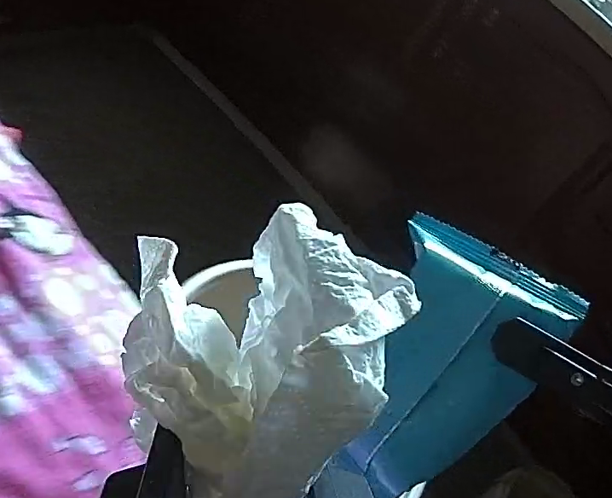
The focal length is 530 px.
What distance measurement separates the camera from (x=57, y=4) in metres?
1.170

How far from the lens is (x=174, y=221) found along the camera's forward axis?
1087 millimetres

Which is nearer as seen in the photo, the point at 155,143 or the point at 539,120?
the point at 539,120

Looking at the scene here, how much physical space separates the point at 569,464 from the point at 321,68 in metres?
1.076

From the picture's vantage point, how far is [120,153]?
1.137 metres

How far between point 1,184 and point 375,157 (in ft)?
3.092

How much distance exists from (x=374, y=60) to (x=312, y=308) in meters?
1.075

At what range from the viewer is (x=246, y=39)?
1.268m

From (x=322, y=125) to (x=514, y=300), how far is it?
1.082m

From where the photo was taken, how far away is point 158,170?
3.808ft

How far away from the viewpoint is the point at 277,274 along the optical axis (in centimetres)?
10.8

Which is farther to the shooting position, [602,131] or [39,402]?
[602,131]

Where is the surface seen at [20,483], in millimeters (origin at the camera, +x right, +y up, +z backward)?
(-127, -104, -194)

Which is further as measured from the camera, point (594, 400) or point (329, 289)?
point (594, 400)

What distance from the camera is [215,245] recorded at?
43.33 inches

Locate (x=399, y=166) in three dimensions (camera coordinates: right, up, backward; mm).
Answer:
(204, 180, -1127)

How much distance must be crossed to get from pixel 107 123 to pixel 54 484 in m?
1.119

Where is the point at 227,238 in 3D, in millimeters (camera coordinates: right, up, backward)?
(-169, 24, -1127)

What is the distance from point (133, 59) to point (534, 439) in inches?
57.49

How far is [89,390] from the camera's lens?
23.9 centimetres

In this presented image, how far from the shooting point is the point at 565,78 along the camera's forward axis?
32.93 inches

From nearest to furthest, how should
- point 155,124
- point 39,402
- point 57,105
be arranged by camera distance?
point 39,402 → point 57,105 → point 155,124

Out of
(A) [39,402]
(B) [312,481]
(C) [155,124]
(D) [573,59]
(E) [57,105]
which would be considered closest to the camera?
(B) [312,481]
